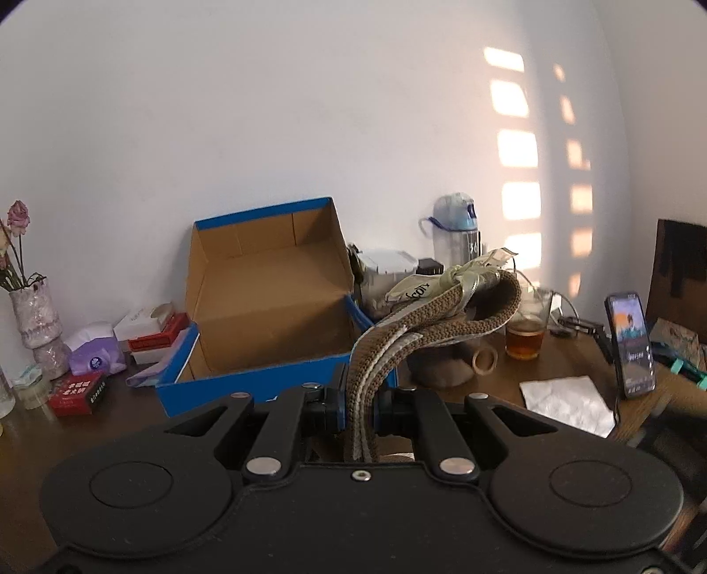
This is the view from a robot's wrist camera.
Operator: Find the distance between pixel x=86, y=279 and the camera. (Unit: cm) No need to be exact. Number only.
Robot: 61
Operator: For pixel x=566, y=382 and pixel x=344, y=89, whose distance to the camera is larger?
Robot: pixel x=344, y=89
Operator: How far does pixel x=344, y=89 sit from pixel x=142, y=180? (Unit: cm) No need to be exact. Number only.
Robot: 50
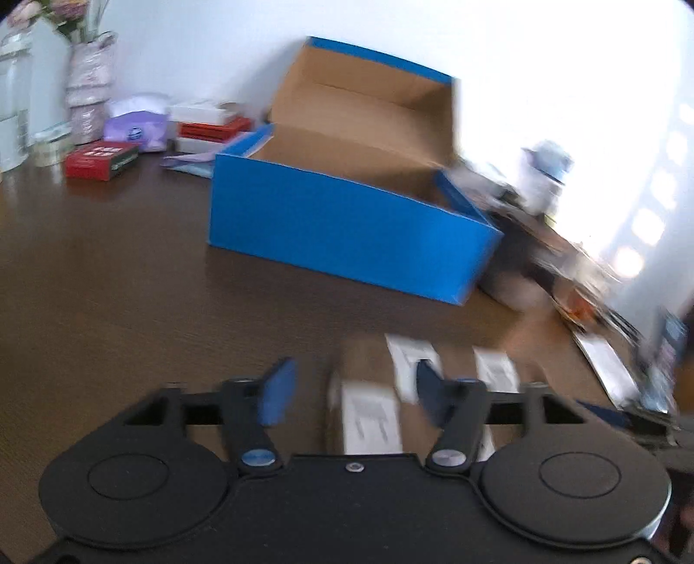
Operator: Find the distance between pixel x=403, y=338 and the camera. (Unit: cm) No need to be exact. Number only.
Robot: 30
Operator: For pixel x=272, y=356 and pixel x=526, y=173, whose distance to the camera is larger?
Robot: pixel x=526, y=173
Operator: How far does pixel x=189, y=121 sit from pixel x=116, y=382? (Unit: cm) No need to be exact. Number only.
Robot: 50
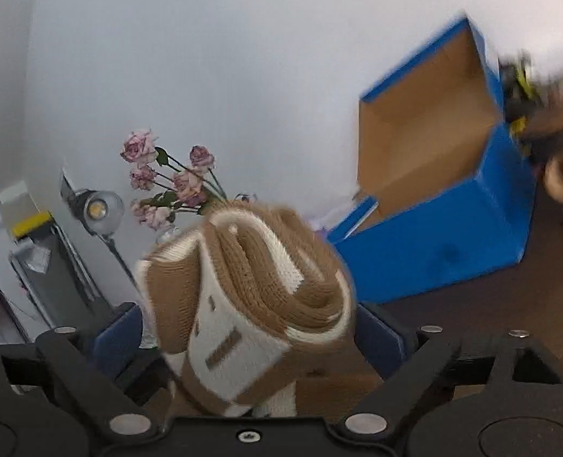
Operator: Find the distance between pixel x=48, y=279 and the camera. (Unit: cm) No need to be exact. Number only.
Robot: 253
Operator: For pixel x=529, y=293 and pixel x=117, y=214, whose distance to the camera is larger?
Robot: pixel x=117, y=214
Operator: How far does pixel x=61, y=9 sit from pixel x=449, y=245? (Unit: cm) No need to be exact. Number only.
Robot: 174
